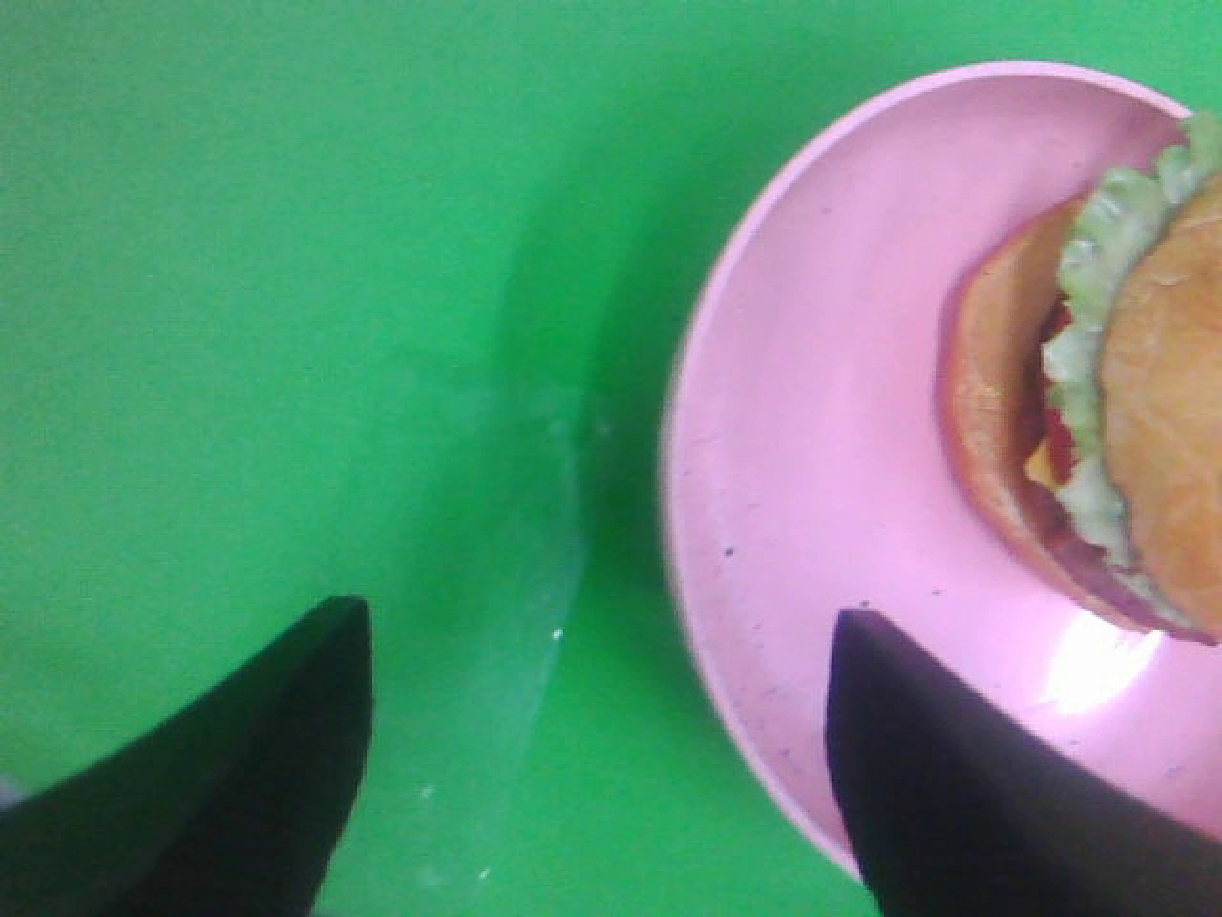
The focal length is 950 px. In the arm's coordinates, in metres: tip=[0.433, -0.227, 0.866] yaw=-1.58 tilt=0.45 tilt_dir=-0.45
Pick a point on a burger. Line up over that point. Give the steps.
Burger: pixel (1127, 402)
Spot straight below the gripper: (513, 577)
Offset right in the image ≈ 0.123 m
Offset up in the image ≈ 0.039 m
Image right, in the arm's axes = (cos(yaw), sin(yaw)) = (cos(-1.58), sin(-1.58)) = (-0.009, -1.000)
Image up, in the arm's axes = (-sin(yaw), cos(yaw)) = (1.000, -0.009)
Move = offset right * image right + offset up * image up = 0.123 * (-0.009, -1.000) + 0.039 * (1.000, -0.009) = (0.038, -0.123) m
New position = tip + move = (0.433, -0.227) + (0.038, -0.123) = (0.471, -0.350) m
Distance to move = sqrt(0.038^2 + (-0.123)^2) = 0.129 m
Lined up to begin with (within 0.02 m)? 0.129 >= 0.02, so no
